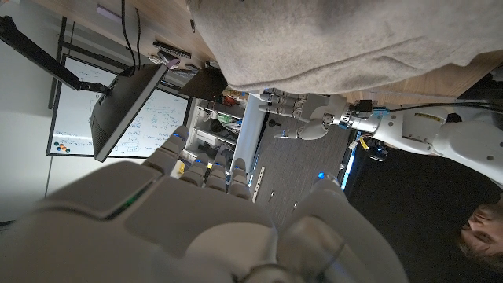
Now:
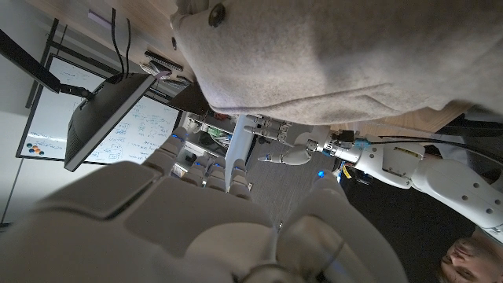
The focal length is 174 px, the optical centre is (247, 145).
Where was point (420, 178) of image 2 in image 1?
[441, 142]
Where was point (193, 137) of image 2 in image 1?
[204, 126]
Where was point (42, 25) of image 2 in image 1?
[51, 26]
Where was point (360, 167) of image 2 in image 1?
[378, 137]
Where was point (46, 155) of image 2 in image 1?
[72, 152]
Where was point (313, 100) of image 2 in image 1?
[336, 65]
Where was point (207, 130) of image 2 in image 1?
[216, 118]
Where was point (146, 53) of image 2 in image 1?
[154, 43]
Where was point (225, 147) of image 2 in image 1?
[236, 133]
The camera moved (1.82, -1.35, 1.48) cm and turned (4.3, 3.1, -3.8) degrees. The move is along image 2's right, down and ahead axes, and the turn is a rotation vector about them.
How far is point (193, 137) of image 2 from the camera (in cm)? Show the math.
Same point in image 1: (204, 126)
Lens distortion: small
Without the rotation = (204, 126) rotated by (-4.3, -3.1, 3.8) degrees = (195, 136)
Parallax in x = 195 − 193 = 2 px, too small to triangulate
Estimated depth ≈ 247.7 cm
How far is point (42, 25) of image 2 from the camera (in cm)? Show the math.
Same point in image 1: (51, 26)
Lens distortion: small, but non-square pixels can throw off triangulation
Estimated depth ≈ 128.8 cm
